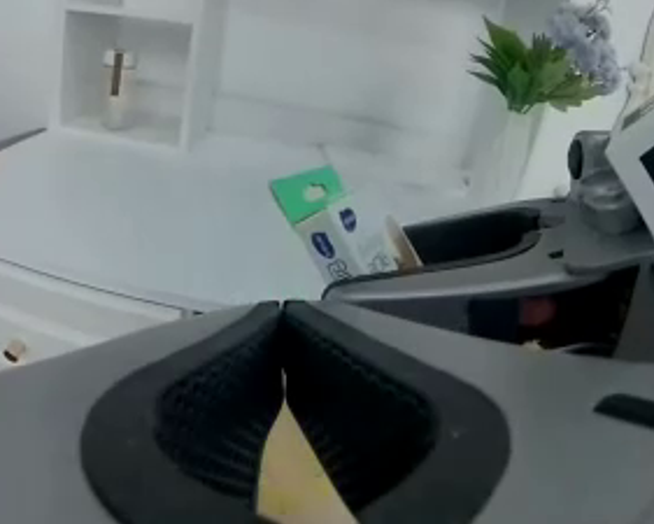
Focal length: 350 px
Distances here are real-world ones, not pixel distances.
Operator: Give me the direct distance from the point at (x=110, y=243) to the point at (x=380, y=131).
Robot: 69.7 centimeters
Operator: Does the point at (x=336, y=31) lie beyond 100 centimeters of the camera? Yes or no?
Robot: no
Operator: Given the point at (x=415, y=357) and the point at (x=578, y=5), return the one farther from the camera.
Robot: the point at (x=578, y=5)
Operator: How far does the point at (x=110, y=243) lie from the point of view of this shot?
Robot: 35.2 centimeters
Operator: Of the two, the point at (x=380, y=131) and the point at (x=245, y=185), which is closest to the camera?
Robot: the point at (x=245, y=185)
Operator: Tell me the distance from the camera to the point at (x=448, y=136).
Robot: 88.5 centimeters
